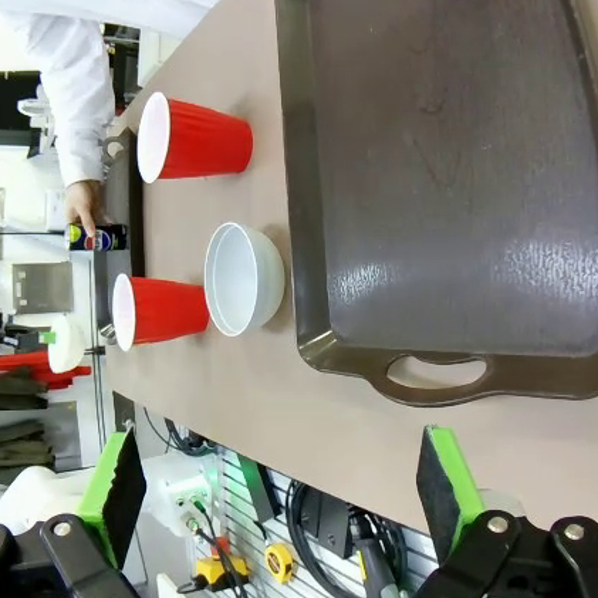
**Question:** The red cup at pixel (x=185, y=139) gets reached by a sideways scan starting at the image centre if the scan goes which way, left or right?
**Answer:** left

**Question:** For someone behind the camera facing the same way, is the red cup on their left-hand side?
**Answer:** yes

